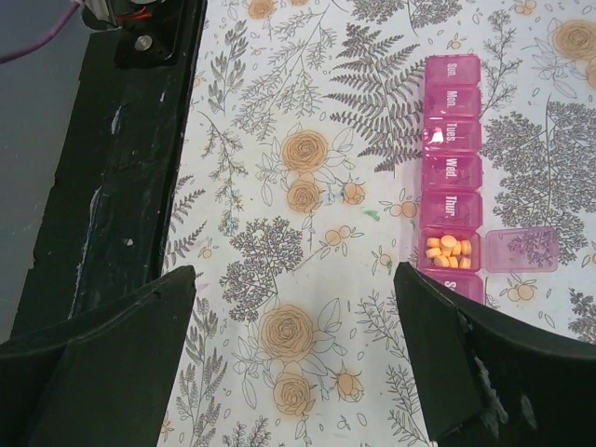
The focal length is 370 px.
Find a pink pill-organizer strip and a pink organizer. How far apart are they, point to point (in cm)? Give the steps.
Pink pill-organizer strip: at (452, 134), depth ≈ 26.1 cm
Pink organizer: at (448, 171), depth ≈ 25.3 cm
Difference in the image plane ≈ 2.9 cm
Depth difference = 26.1 − 25.3 = 0.8 cm
Straight-line distance = √(difference in the image plane² + depth difference²) = √(2.9² + 0.8²) = 3.0 cm
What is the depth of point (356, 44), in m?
0.330
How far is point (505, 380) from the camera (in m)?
0.071
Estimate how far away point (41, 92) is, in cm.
39.3
